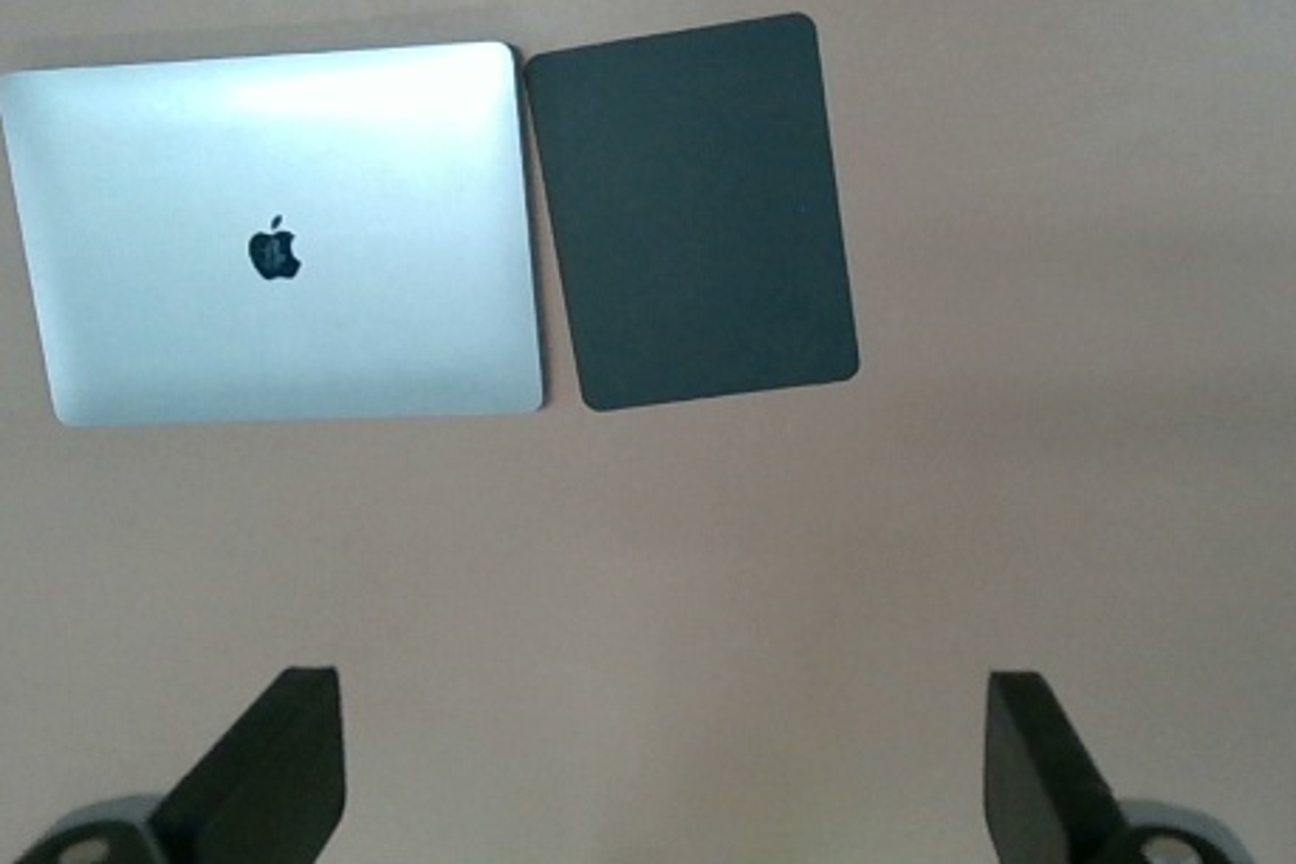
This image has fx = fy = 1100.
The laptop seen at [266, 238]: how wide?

Probably around 21.1 cm.

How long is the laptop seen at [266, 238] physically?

around 30.6 cm

